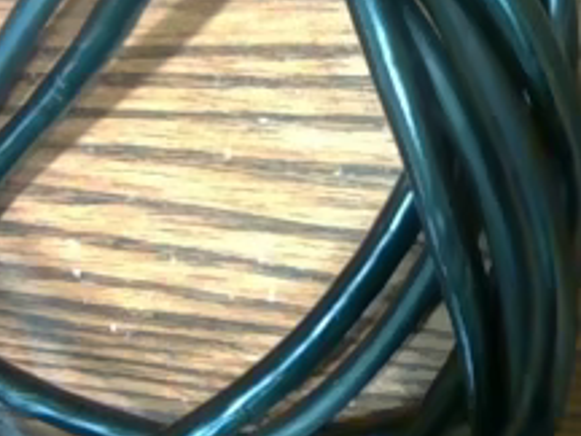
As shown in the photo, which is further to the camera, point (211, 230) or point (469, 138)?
point (211, 230)

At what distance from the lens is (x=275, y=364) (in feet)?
0.35

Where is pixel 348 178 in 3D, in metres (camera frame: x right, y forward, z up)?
(0.007, 0.109, 0.005)

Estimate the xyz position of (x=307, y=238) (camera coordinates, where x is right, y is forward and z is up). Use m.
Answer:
(0.003, 0.113, -0.003)

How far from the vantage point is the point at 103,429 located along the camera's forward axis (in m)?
0.13

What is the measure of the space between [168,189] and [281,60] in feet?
0.08

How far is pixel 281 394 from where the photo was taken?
10.8 centimetres

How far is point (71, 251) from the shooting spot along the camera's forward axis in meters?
0.13

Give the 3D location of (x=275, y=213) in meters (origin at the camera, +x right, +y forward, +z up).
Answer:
(-0.001, 0.115, 0.001)

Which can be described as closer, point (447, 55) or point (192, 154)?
point (447, 55)

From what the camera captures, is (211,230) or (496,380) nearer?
(496,380)

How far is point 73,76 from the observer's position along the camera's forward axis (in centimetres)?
12.3

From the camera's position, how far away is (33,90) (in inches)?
5.20

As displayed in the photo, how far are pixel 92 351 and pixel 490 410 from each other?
62 millimetres

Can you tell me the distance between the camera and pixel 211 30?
116mm

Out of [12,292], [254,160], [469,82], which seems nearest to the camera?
[469,82]

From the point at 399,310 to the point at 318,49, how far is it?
0.03 m

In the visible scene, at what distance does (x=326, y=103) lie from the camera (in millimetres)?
109

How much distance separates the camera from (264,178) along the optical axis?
115 millimetres

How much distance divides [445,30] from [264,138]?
31mm

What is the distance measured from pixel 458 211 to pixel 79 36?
0.184ft

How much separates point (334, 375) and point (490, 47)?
43 mm

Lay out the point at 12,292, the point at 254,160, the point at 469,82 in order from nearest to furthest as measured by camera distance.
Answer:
the point at 469,82 < the point at 254,160 < the point at 12,292
